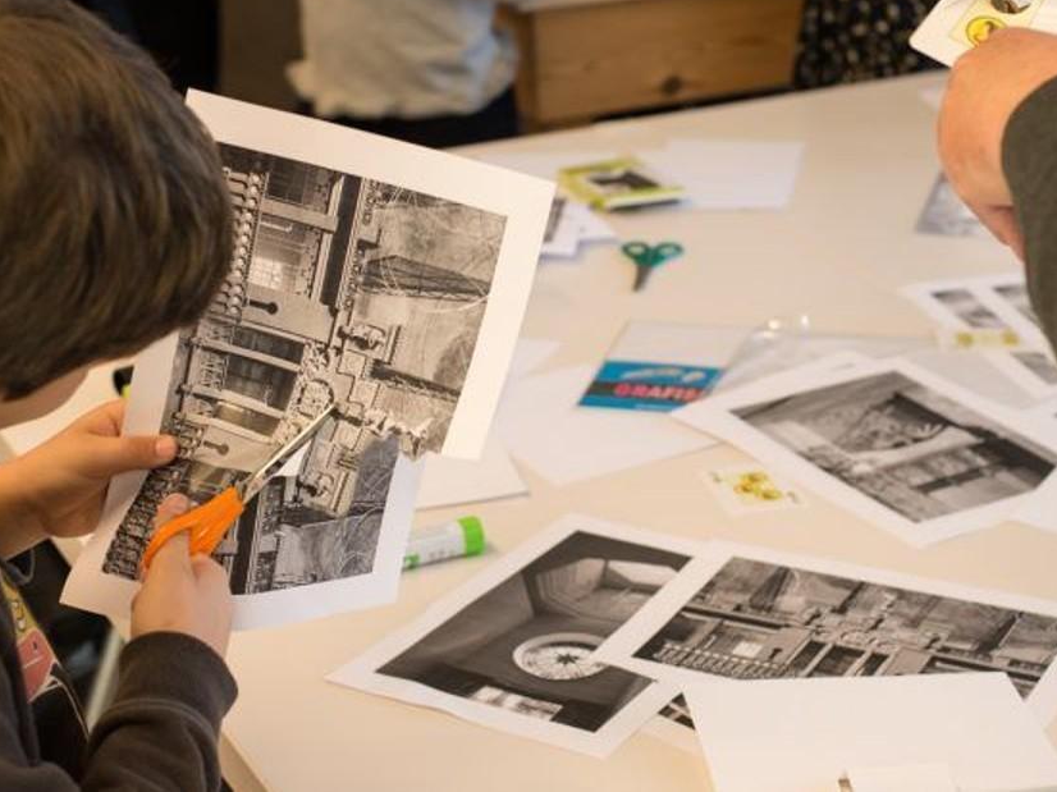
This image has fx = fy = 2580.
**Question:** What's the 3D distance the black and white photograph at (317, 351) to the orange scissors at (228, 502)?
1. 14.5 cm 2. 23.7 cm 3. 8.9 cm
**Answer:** 3. 8.9 cm

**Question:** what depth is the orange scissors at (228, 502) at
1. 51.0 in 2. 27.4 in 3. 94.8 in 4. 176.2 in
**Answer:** 1. 51.0 in

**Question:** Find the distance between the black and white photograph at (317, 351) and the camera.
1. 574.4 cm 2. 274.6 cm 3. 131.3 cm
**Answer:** 3. 131.3 cm

